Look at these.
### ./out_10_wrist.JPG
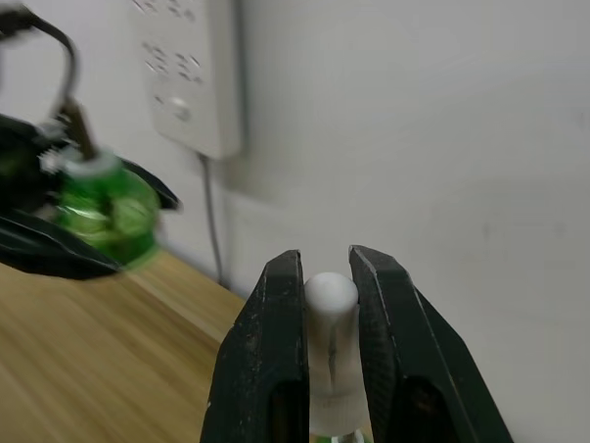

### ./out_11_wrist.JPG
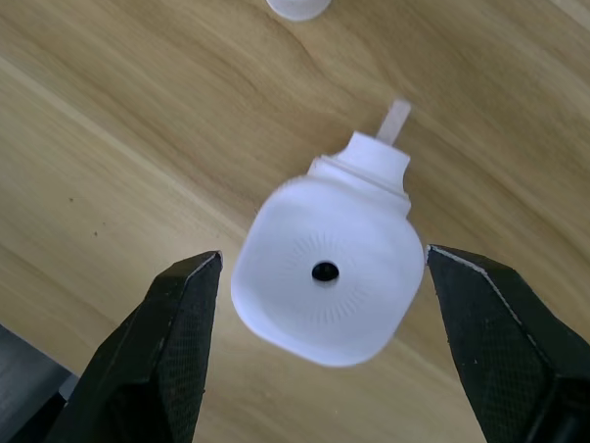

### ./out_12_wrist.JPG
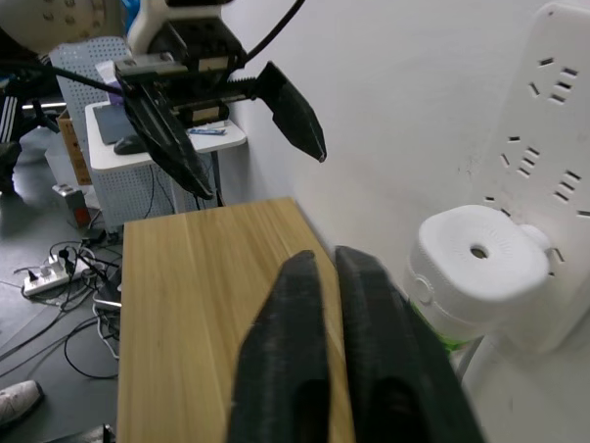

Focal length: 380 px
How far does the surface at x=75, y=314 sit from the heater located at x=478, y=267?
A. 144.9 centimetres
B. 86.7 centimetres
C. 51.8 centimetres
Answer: A. 144.9 centimetres
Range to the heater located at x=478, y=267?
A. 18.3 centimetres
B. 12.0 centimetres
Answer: A. 18.3 centimetres
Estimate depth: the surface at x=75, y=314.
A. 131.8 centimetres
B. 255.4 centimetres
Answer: A. 131.8 centimetres
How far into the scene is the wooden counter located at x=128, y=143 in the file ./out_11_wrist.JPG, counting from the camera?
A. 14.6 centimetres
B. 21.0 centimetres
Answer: A. 14.6 centimetres
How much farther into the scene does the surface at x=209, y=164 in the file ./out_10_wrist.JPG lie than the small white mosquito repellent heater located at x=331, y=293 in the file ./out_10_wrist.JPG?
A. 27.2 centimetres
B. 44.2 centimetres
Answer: A. 27.2 centimetres
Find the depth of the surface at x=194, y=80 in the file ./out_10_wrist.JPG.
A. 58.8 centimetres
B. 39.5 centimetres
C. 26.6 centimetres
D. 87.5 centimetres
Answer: C. 26.6 centimetres
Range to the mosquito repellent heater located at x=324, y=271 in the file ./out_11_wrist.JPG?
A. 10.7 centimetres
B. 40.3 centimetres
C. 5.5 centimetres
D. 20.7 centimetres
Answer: A. 10.7 centimetres
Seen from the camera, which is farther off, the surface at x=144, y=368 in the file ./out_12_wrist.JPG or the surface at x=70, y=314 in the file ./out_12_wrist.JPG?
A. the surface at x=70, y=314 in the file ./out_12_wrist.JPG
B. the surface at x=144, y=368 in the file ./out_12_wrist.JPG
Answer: A. the surface at x=70, y=314 in the file ./out_12_wrist.JPG
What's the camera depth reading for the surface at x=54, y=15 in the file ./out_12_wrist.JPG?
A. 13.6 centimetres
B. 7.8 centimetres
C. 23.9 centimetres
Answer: C. 23.9 centimetres
